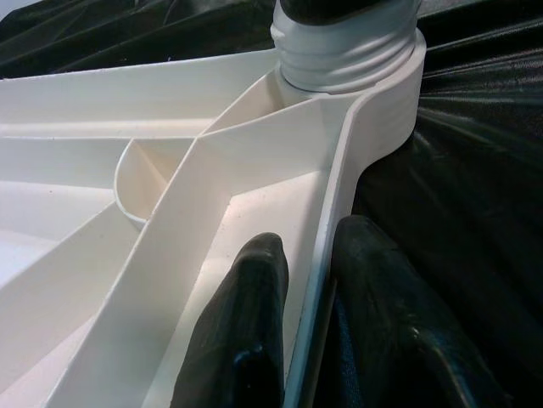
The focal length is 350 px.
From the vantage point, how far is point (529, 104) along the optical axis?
0.142 m

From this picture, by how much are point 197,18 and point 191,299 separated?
0.225 m

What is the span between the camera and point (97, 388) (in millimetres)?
99

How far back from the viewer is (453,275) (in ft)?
0.357

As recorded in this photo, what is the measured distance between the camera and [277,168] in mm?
153

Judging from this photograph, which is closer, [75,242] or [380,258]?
[380,258]

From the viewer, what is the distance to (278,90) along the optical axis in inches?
5.90

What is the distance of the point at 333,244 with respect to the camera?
9.0 centimetres

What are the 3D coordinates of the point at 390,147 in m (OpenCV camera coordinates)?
(0.047, -0.022, 0.140)

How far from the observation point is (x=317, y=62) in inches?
4.77

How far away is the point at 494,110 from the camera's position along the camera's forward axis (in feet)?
0.478

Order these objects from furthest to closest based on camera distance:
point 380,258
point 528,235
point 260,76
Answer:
point 260,76 → point 528,235 → point 380,258

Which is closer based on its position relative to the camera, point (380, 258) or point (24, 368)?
point (380, 258)

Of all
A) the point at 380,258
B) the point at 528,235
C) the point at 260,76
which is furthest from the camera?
the point at 260,76

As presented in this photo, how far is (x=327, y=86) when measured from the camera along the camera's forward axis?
127mm

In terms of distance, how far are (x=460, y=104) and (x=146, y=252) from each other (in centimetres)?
14.5

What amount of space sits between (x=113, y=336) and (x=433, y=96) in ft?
0.533

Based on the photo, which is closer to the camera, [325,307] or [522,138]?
[325,307]

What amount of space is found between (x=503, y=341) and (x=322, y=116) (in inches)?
3.47

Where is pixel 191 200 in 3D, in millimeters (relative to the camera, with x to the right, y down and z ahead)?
(-34, -1, 140)

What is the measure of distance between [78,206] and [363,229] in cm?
16.4

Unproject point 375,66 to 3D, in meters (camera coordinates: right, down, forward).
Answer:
(0.034, -0.046, 0.117)
